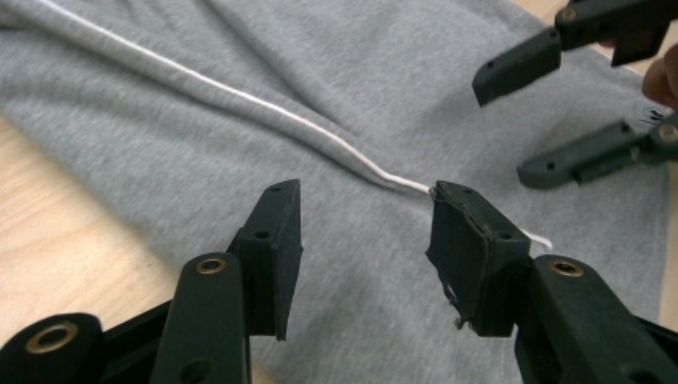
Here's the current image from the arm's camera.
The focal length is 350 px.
Camera distance of the grey cloth at <159, 136> (inches)?

6.0

what depth is point <213, 309> at
Measure in inches.

2.3

From this vantage point, how far off is point <544, 90> (inches)?

9.6

Check: point <362, 261> nearer than 4 inches to camera?

no

Tell me if point <626, 100> is farther away than point <75, 245>.

yes

distance from point <597, 290> to the grey cloth at <159, 136> (inches)?

6.3

Of point <597, 290> and point <390, 301>, is the latter farther from the camera?

yes

What distance is there between point <75, 245> and point <626, 100> (inches)?

14.0

